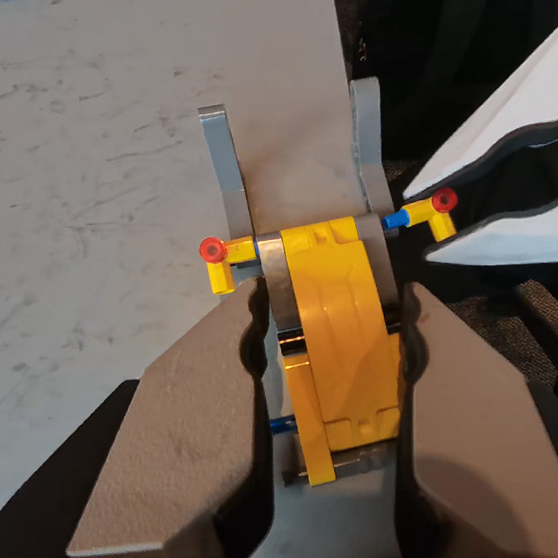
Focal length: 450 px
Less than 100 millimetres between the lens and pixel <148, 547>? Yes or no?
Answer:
Yes.
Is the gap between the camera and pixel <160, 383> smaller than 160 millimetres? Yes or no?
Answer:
Yes.
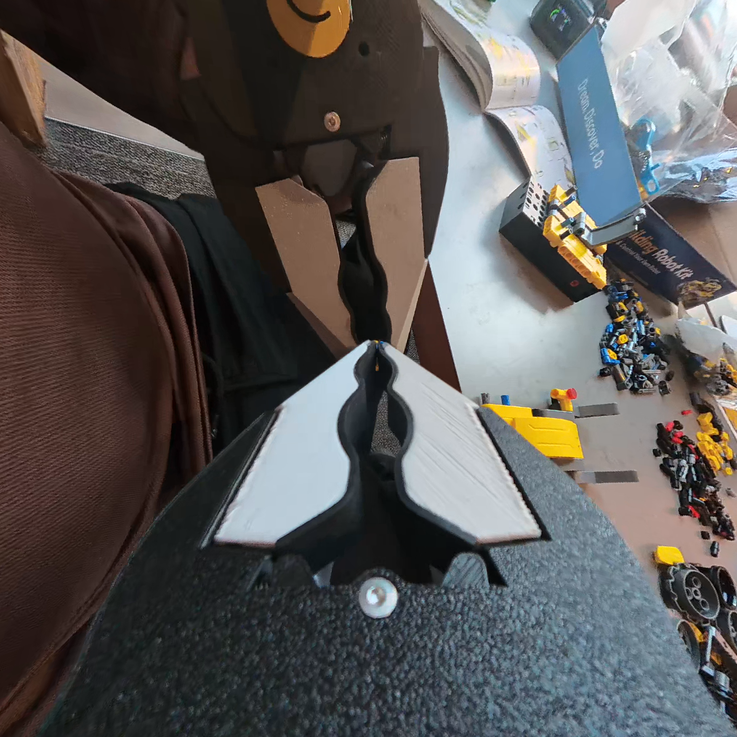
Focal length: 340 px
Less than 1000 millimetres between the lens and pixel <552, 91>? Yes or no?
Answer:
Yes.
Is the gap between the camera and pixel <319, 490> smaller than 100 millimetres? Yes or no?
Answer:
Yes.
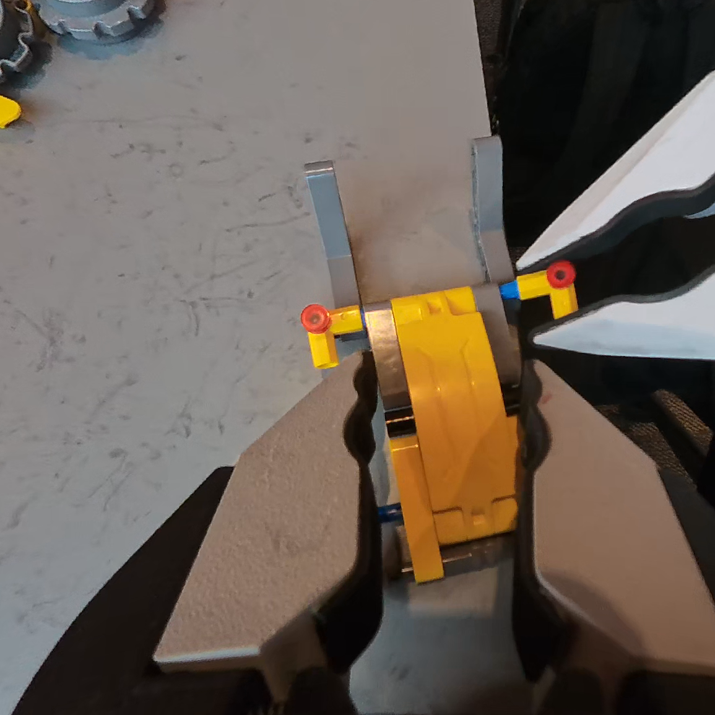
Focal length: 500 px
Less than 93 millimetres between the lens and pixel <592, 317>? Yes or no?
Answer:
No.
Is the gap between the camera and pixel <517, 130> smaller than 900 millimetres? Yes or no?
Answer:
Yes.
